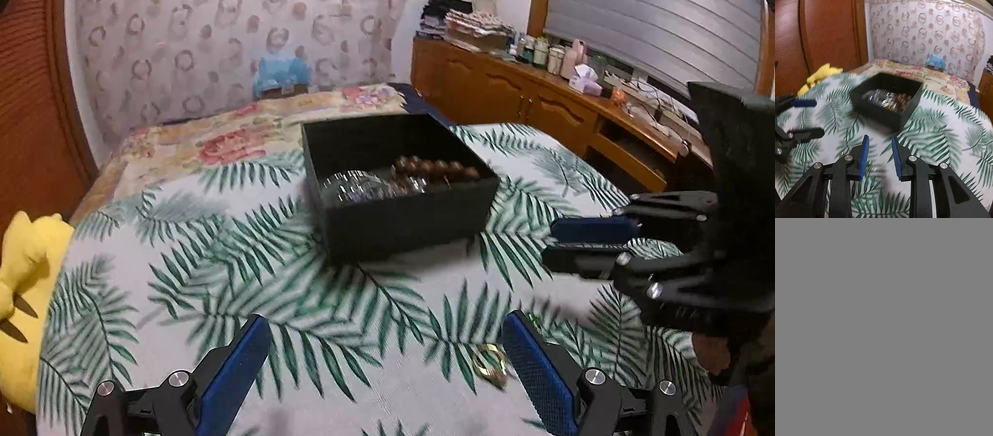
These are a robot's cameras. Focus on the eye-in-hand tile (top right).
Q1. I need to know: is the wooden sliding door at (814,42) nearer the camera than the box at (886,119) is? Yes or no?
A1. no

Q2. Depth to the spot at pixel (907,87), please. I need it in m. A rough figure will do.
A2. 0.26 m

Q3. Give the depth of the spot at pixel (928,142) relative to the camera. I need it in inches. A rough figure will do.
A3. 7 in

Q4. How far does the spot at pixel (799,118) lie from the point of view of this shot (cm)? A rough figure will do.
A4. 24 cm

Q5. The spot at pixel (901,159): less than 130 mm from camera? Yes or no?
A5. yes

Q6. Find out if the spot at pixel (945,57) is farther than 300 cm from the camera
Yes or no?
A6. no

